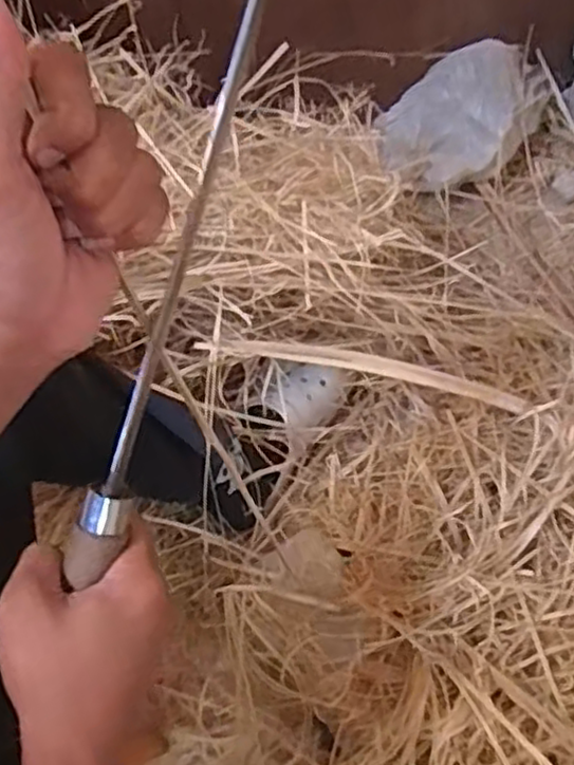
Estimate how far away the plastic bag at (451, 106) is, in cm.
100.2
